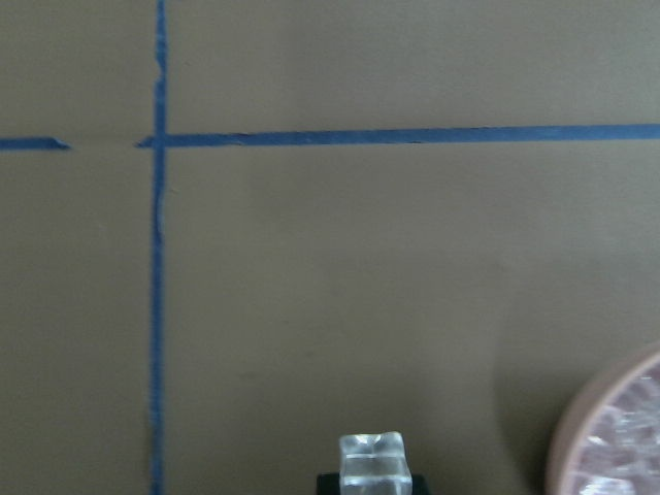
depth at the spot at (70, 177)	36.9 cm
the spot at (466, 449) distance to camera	32.5 cm
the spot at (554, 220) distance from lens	32.2 cm
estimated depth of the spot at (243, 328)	34.8 cm
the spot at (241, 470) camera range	34.5 cm
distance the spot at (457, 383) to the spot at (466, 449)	4.5 cm
